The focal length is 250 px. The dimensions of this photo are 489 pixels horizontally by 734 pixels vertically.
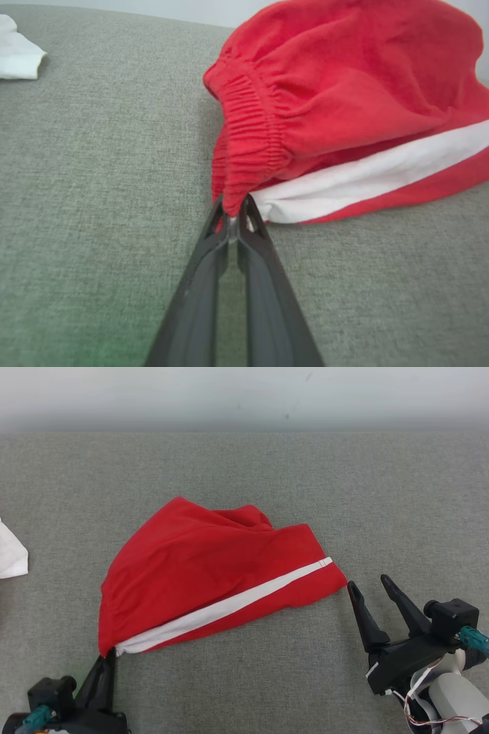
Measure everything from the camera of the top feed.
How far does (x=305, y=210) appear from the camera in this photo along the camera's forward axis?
0.111 metres

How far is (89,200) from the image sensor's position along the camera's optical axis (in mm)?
102

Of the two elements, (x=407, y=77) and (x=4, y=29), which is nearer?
(x=407, y=77)

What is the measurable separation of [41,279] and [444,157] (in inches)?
7.55

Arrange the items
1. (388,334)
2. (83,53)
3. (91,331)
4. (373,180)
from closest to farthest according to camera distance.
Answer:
(91,331)
(388,334)
(373,180)
(83,53)

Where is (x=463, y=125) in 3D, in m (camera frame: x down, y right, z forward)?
(-0.035, 0.133, 0.153)

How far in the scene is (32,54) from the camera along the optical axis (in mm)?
148

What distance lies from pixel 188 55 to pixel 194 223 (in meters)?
0.155

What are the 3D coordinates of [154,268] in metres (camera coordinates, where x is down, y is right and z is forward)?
(0.032, -0.034, 0.093)

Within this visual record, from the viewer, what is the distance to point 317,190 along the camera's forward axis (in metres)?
0.112

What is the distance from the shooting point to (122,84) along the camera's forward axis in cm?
15.4

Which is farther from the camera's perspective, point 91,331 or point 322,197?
point 322,197

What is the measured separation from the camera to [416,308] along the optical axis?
10.7 cm

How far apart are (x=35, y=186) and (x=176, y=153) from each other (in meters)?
0.064

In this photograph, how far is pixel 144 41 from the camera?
20.2 cm

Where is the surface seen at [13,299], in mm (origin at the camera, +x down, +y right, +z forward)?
(40, -79, 78)

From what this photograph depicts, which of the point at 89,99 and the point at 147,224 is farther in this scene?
the point at 89,99

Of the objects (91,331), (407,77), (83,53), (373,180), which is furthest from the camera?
(83,53)

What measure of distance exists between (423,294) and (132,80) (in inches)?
7.82

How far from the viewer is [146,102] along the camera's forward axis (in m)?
0.147

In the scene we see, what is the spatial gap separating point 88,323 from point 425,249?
148mm

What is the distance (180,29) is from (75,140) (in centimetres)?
17.8

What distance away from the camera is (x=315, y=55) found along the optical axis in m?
0.115
